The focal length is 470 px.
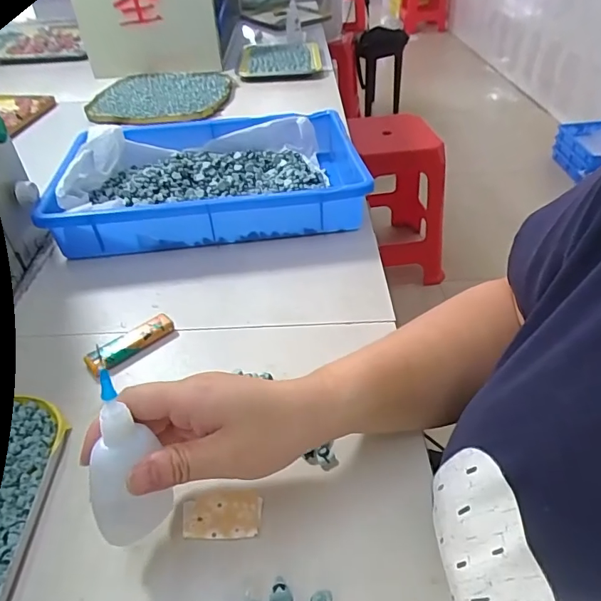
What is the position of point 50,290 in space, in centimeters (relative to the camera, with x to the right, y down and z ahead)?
(-26.8, -1.1, 50.3)

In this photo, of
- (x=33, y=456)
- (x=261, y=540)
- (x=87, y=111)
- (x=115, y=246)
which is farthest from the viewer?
(x=87, y=111)

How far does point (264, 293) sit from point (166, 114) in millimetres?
564

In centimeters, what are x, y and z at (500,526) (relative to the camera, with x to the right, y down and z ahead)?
(8.6, 9.8, 20.3)

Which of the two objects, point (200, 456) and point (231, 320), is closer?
point (200, 456)

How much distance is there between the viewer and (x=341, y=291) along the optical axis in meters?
0.472

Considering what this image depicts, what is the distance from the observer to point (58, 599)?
0.898 ft

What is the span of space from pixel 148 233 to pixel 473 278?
153.0 cm

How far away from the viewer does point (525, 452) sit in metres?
0.203

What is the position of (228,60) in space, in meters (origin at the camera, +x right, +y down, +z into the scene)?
(-0.325, -1.092, 2.135)

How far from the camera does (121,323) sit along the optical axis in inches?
17.72

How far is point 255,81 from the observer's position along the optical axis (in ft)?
3.364

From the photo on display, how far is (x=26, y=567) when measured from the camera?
289mm

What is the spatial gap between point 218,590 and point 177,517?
0.051 meters

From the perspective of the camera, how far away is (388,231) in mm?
2040

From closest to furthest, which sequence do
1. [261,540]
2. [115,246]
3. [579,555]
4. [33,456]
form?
[579,555] → [261,540] → [33,456] → [115,246]

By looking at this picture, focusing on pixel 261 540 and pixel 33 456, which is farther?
pixel 33 456

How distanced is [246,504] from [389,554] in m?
0.095

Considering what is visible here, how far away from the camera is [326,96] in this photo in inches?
41.83

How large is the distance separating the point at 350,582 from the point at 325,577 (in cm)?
1.5

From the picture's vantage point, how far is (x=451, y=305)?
35.9 cm

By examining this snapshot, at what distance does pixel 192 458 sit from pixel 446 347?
7.11 inches

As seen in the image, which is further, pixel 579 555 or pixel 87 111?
pixel 87 111
